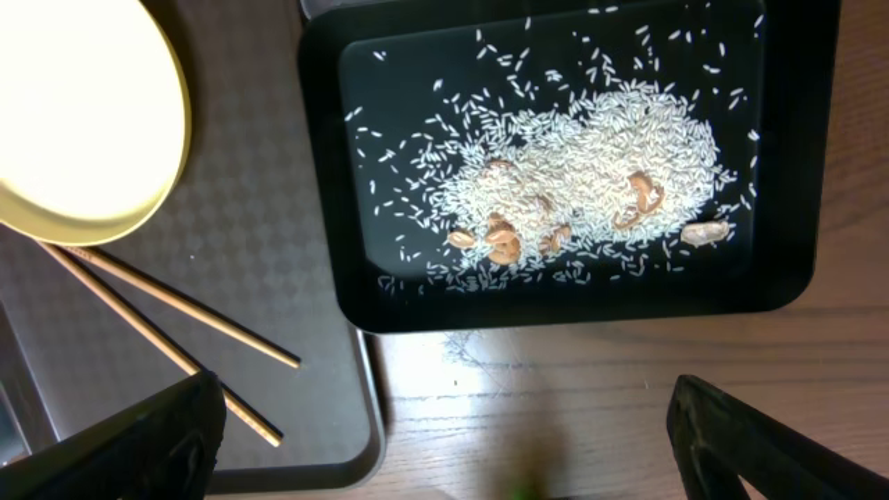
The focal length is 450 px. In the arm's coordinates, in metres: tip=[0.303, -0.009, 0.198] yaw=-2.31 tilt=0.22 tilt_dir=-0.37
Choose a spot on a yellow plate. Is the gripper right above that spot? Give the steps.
Yellow plate: at (93, 92)
Going straight down, the gripper lands at: (468, 232)
Error right in the image ≈ -0.248 m
Error up in the image ≈ 0.091 m
Image right, in the arm's axes = (cos(yaw), sin(yaw)) = (cos(-2.31), sin(-2.31)) = (-0.674, -0.739)
Image up, in the arm's axes = (-sin(yaw), cos(yaw)) = (0.739, -0.674)
Move = error right × image right + error up × image up = -0.248 × (-0.674, -0.739) + 0.091 × (0.739, -0.674) = (0.234, 0.122) m
Goal = tip + move = (0.303, -0.009) + (0.234, 0.122) = (0.537, 0.113) m
Distance to move = √(0.234² + 0.122²) = 0.264 m
Lined up (within 0.02 m)? 0.264 ≥ 0.02, so no
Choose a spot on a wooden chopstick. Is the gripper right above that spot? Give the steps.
Wooden chopstick: at (272, 436)
Going straight down, the gripper lands at: (468, 232)
Error right in the image ≈ -0.151 m
Error up in the image ≈ -0.166 m
Image right, in the arm's axes = (cos(yaw), sin(yaw)) = (cos(-2.31), sin(-2.31)) = (-0.674, -0.739)
Image up, in the arm's axes = (-sin(yaw), cos(yaw)) = (0.739, -0.674)
Move = error right × image right + error up × image up = -0.151 × (-0.674, -0.739) + (-0.166) × (0.739, -0.674) = (-0.021, 0.223) m
Goal = tip + move = (0.303, -0.009) + (-0.021, 0.223) = (0.282, 0.214) m
Distance to move = √((-0.021)² + 0.223²) = 0.224 m
Lined up (within 0.02 m)? 0.224 ≥ 0.02, so no
